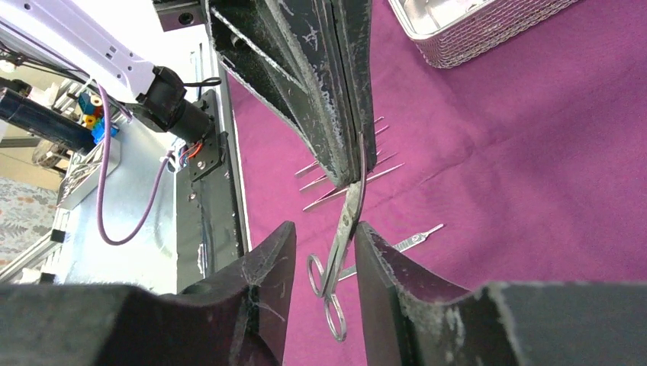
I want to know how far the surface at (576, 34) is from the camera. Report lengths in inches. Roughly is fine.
13
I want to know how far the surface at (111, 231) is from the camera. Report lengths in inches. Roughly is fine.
25
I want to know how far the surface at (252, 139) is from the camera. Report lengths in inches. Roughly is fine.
21
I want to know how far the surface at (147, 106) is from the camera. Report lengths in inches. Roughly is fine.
19
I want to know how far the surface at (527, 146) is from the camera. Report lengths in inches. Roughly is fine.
12
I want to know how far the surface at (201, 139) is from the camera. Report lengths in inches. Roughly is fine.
23
